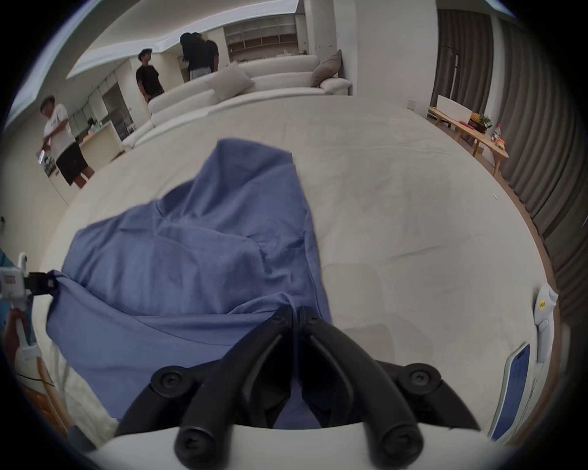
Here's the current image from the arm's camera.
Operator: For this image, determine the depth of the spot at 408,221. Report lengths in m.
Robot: Approximately 0.169 m.
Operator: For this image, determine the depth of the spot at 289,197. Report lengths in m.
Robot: Approximately 0.187 m.
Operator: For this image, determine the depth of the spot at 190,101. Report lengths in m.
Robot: Approximately 1.487 m.
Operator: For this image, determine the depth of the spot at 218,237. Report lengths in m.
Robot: Approximately 0.156 m.
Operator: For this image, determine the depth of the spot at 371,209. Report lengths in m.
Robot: Approximately 0.182 m.
